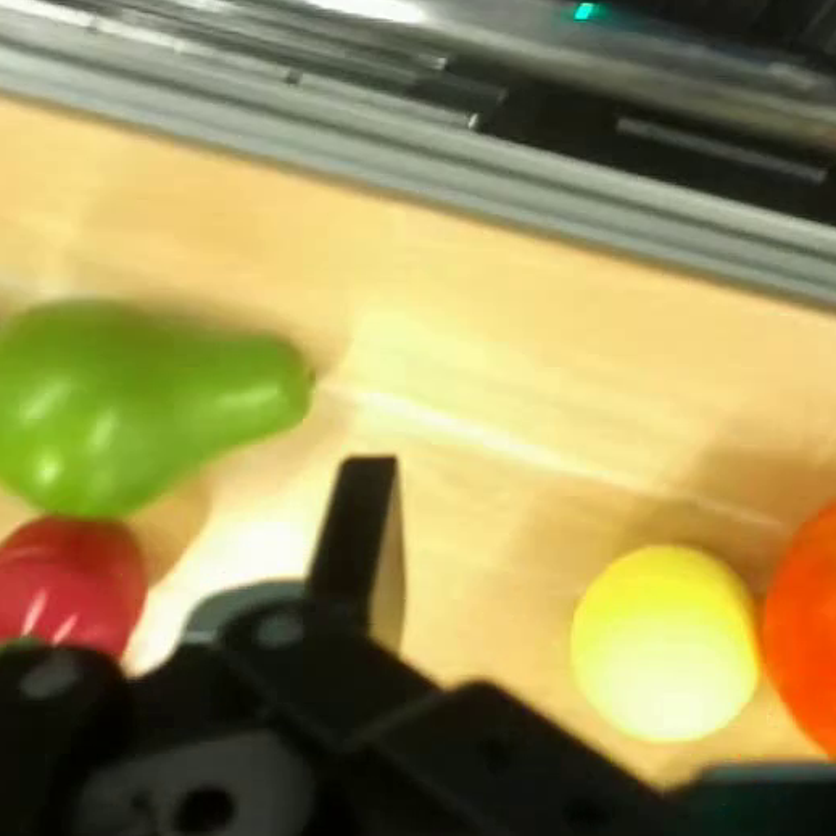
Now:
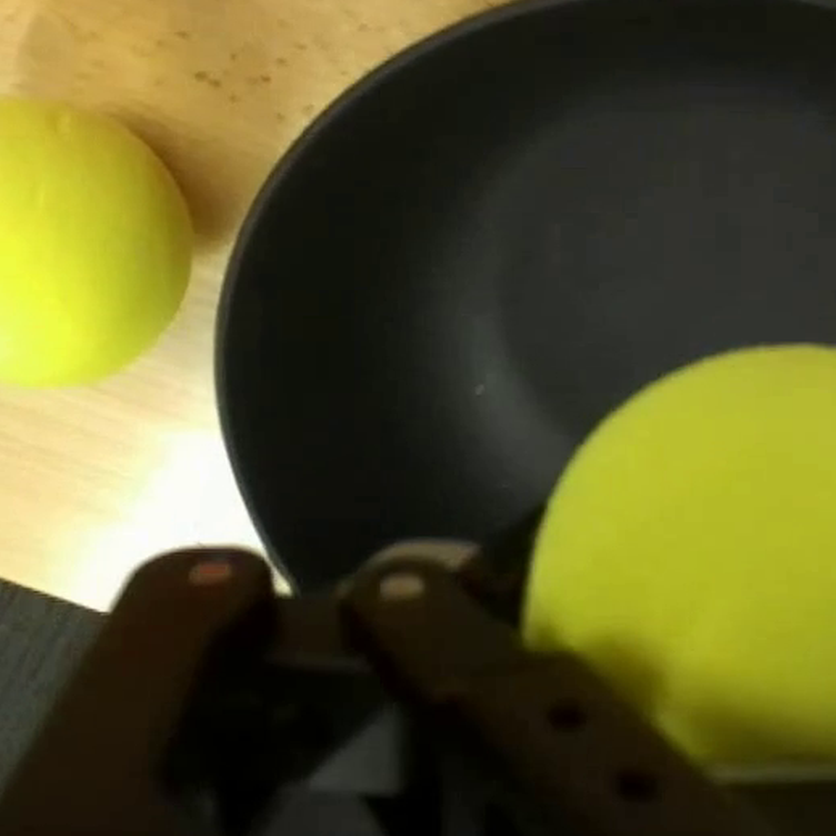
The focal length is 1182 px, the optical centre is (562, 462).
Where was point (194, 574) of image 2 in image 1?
on the gripper
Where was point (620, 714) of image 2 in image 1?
on the gripper
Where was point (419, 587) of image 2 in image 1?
on the gripper
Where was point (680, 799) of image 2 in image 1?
on the gripper
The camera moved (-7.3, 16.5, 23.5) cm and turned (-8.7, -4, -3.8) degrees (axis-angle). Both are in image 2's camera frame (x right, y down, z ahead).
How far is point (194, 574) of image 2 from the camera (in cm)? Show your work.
In image 1: it moves with the camera, so can't triangulate
Depth ≈ 11.7 cm
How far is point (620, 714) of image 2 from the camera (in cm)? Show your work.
In image 1: it moves with the camera, so can't triangulate
Depth ≈ 8.9 cm
